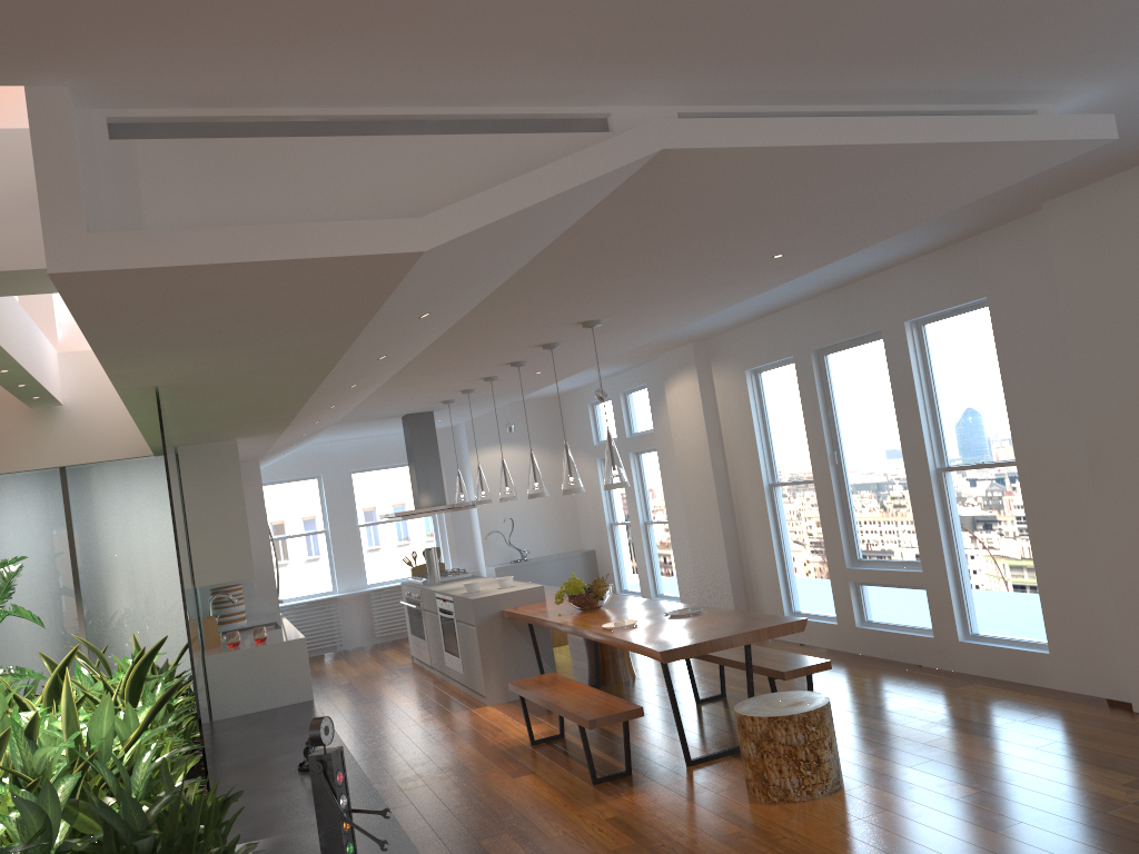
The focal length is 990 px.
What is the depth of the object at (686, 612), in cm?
609.9
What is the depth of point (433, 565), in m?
9.445
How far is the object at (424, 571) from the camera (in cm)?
1038.8
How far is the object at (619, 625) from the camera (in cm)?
599.3
